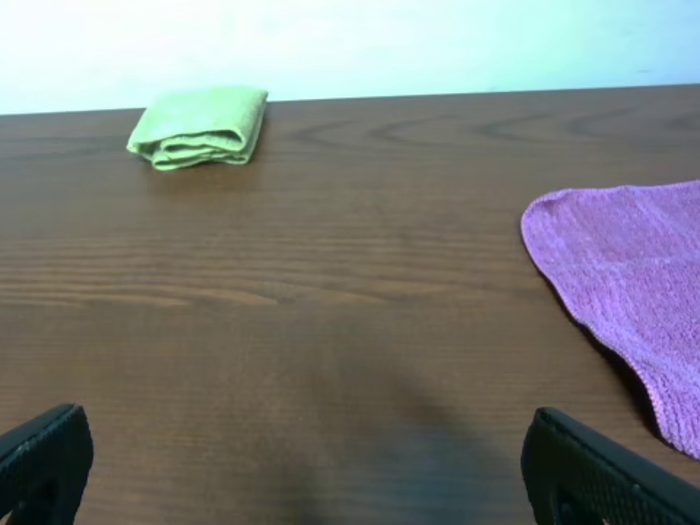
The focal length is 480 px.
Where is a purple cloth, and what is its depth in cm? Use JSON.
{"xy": [646, 254], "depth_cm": 34.1}
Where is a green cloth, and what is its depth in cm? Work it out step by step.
Pixel: (197, 129)
Opposite edges: (132, 133), (260, 123)
Span in the image = √((260 − 132)² + (133 − 123)²) = 128 px
True span ≈ 12.7 cm
Depth = focal length × true span ÷ span in the image = 480 × 12.7 ÷ 128 = 47.6 cm
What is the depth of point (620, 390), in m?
0.26
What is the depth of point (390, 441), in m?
0.25
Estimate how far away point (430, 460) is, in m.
0.24
